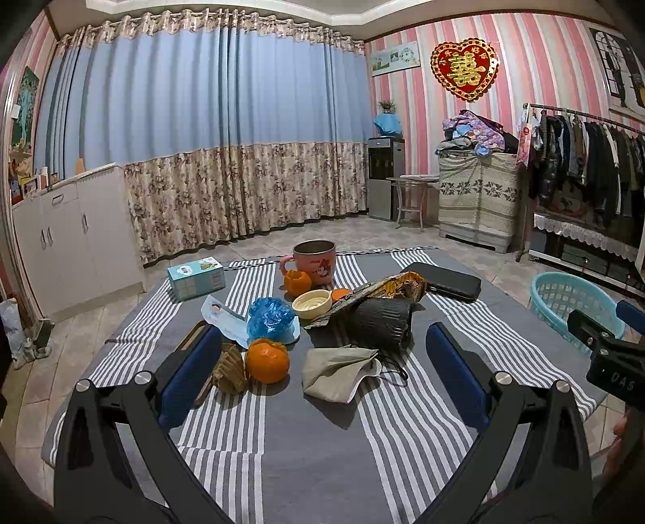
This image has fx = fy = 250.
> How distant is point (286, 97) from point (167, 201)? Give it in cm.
163 centimetres
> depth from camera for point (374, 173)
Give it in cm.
296 centimetres
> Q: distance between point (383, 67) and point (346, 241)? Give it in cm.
248 centimetres
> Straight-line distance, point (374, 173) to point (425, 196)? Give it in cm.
71 centimetres
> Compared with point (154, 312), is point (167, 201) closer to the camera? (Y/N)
N
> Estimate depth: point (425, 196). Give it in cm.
264 centimetres
